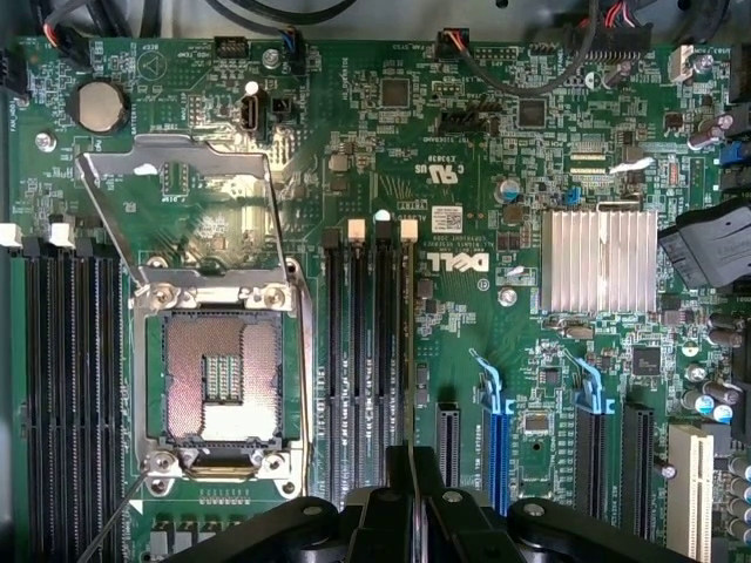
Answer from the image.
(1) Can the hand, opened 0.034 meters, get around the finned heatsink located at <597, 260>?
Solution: Nope
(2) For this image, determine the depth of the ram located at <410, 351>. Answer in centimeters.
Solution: 19.6 centimeters
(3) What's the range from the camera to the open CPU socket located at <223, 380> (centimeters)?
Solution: 19.8 centimeters
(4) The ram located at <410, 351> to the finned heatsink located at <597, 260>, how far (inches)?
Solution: 3.4 inches
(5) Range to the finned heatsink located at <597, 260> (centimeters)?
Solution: 18.9 centimeters
